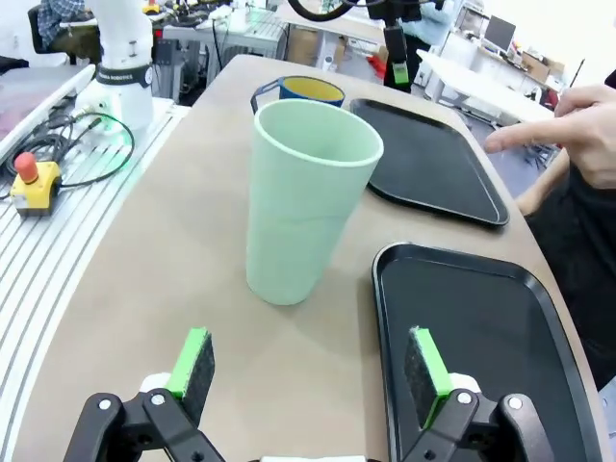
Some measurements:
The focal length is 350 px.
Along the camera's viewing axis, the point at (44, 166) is 18 inches out.
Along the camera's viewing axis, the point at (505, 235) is 19 inches out.
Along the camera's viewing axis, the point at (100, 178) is 22 inches out.
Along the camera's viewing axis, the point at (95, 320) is 10 inches out.
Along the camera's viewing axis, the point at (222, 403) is 9 inches out.
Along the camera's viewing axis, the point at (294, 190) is 8 inches out.
